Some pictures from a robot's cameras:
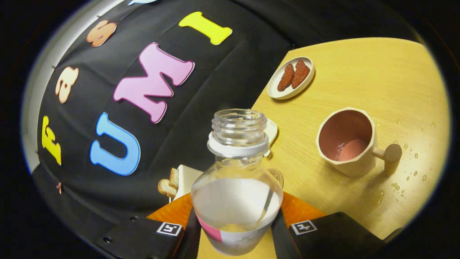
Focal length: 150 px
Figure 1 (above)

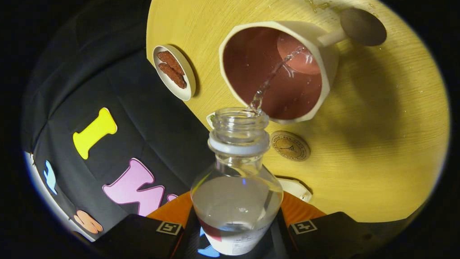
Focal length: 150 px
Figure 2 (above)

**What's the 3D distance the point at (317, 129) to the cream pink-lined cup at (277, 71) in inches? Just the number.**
5.3

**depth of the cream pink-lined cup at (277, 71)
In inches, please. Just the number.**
5.7

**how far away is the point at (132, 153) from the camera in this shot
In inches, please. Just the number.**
21.3

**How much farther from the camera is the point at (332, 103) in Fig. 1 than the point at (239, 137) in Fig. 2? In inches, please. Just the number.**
7.8

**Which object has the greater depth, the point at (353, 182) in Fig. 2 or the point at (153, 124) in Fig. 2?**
point at (153, 124) in Fig. 2

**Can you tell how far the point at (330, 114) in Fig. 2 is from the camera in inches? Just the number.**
6.7

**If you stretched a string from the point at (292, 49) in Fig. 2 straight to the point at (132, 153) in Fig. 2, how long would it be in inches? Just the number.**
26.9

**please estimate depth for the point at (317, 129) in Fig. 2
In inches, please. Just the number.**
8.3

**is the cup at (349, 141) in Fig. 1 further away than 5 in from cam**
Yes

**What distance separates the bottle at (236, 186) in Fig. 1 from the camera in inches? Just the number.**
3.3

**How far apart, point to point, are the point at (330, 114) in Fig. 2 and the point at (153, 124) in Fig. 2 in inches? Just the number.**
25.3

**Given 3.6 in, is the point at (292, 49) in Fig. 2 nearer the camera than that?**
No

